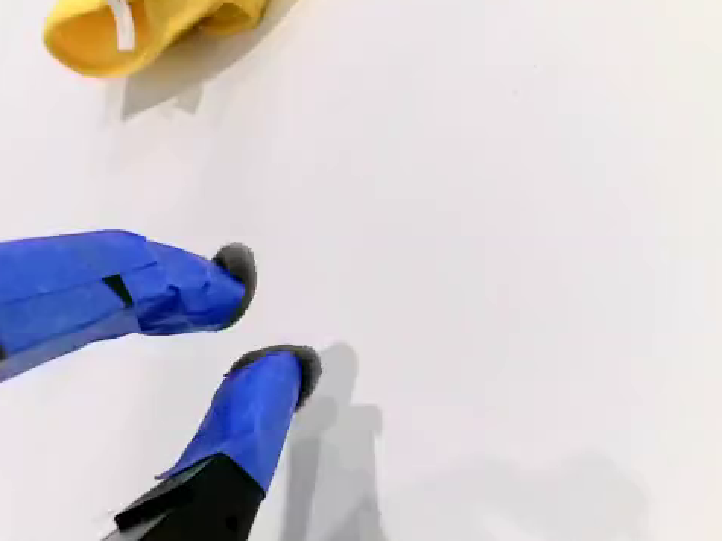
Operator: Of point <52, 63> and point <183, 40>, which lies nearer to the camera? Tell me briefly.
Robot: Should be point <183, 40>.
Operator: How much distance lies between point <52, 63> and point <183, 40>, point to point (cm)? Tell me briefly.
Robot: It's about 14.7 cm.
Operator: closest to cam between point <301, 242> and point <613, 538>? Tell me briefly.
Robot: Point <613, 538> is in front.
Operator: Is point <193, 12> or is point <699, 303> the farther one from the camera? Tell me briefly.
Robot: I think point <193, 12>.
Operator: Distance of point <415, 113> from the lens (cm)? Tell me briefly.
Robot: Depth: 17.5 cm.
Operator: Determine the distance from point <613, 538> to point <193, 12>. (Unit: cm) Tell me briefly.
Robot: 20.4 cm or so.
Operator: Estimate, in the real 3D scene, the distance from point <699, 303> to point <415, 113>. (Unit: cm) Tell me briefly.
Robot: Around 8.5 cm.
